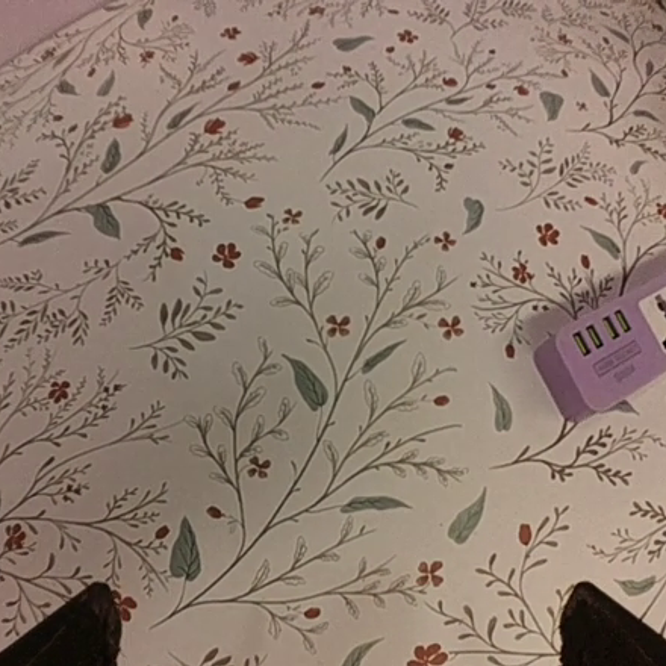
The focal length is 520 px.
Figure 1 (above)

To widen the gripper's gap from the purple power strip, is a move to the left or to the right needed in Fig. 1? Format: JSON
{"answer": "left"}
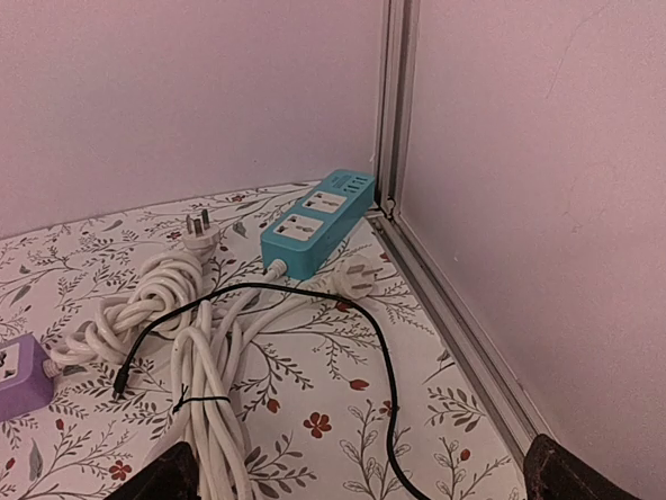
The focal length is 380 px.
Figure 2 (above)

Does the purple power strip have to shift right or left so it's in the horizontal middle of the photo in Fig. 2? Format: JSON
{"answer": "right"}
